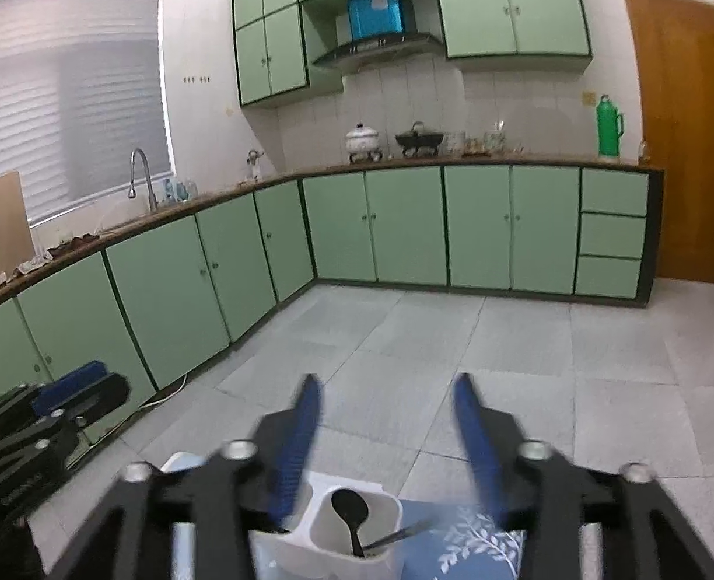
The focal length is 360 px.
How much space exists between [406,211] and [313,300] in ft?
2.66

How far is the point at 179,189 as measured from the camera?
1967 millimetres

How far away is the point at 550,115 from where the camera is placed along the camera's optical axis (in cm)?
180.8

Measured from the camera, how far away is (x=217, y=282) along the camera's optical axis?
169.5cm

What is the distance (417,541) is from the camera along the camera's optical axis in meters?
0.32

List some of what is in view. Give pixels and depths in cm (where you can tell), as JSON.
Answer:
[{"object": "white holder", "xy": [344, 553]}, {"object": "black spoon", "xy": [350, 510], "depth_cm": 27.3}]

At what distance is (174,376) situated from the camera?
1.50m

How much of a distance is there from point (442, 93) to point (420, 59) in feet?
0.97

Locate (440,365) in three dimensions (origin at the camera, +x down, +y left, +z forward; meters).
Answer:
(0.319, -0.350, 1.453)

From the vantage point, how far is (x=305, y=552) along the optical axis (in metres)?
0.24

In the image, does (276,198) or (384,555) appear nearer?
(384,555)

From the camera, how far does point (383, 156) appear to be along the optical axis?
7.818ft

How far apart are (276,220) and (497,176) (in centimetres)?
128.1

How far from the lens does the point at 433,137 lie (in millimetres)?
1962

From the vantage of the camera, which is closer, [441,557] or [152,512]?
[152,512]

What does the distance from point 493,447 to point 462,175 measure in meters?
1.86

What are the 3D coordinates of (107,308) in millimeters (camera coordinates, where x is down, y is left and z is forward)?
(70, 1025, 1201)

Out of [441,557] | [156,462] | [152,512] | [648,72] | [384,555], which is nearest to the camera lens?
[152,512]
